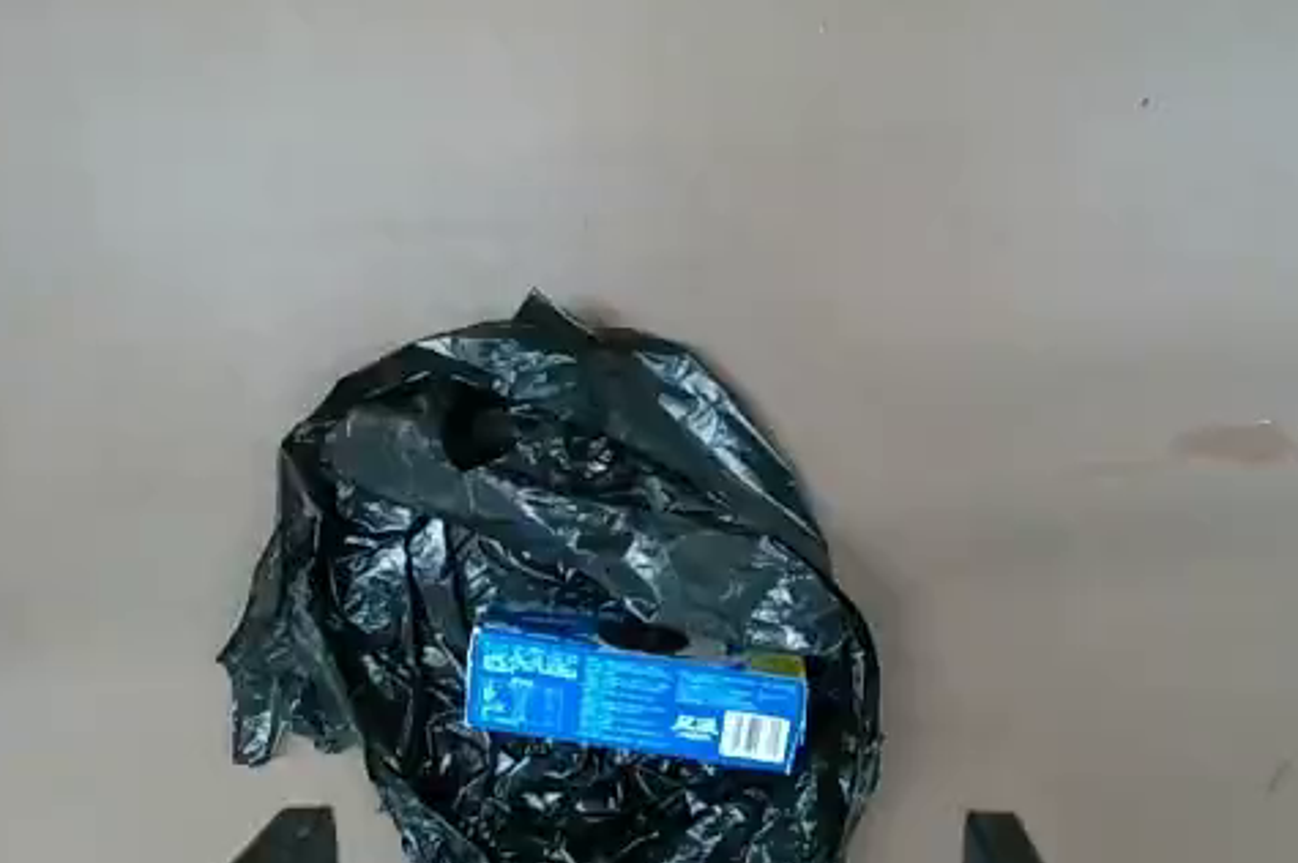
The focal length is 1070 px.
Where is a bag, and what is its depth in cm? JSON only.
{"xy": [572, 553], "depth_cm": 50.9}
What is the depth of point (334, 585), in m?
0.587
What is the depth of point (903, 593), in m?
0.607
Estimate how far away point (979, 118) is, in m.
0.554
